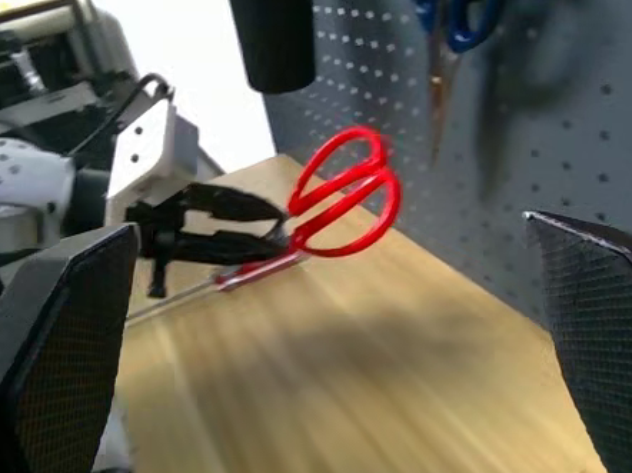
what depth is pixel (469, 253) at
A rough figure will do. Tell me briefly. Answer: Somewhere near 0.45 m.
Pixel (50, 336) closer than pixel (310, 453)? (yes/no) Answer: Yes.
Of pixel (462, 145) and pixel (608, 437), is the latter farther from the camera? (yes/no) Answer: No.
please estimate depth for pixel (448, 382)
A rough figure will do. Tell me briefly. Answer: Somewhere near 0.40 m.
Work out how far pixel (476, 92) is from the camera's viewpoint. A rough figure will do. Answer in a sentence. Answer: The depth is 0.36 m.
